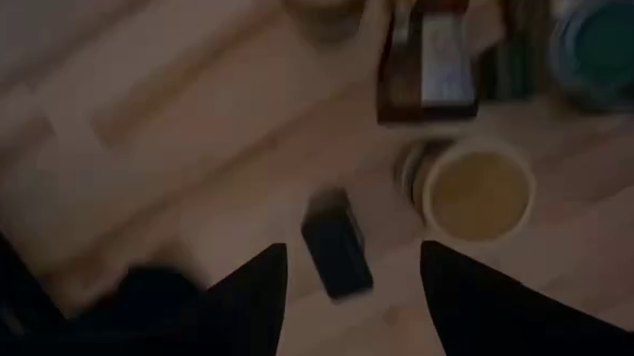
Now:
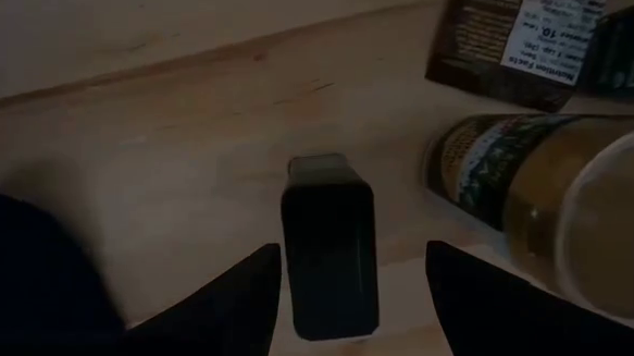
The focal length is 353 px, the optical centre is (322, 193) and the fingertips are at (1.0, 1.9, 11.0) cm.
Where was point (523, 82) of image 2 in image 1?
[441, 109]
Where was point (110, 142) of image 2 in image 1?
[203, 220]
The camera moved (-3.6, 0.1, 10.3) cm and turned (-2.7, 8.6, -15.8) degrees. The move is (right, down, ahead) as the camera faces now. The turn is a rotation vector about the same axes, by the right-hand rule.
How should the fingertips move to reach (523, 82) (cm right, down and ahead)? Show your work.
In image 1: (441, 109)
Lens distortion: small
With the camera's turn undone = (441, 109) rotated by (2.7, -8.6, 15.8) degrees = (406, 123)
Disparity in x = 406 - 523 = -117 px
Pixels from centre = 406 - 322 = 84 px
Depth = (focal length * move right - pixels from centre * move ahead) / disparity = (353 * (-3.6) - 84 * 10.3) / (-117) = (-1270.8 - 865.2) / (-117) = -2136 / (-117) = 18.3 cm
Right of the camera ≈ 10.6 cm
Down from the camera ≈ -5.9 cm
Offset = (right, down, depth) - fingertips = (10.6, -5.9, 18.3) - (1.0, 1.9, 11.0) = (9.6, -7.8, 7.3) cm
Would closing now pinch that exact spot? no
